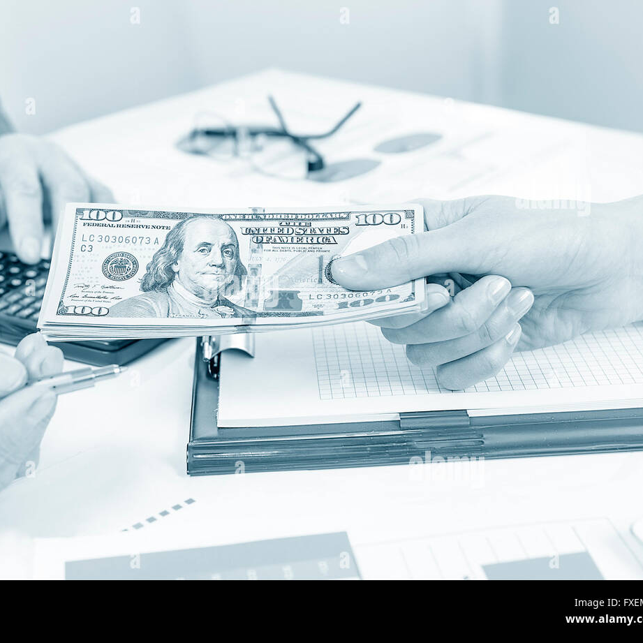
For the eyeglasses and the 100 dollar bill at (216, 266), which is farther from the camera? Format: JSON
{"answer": "eyeglasses"}
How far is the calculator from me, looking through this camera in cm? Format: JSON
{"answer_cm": 59.2}
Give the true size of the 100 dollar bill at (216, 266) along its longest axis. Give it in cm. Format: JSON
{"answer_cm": 15.8}
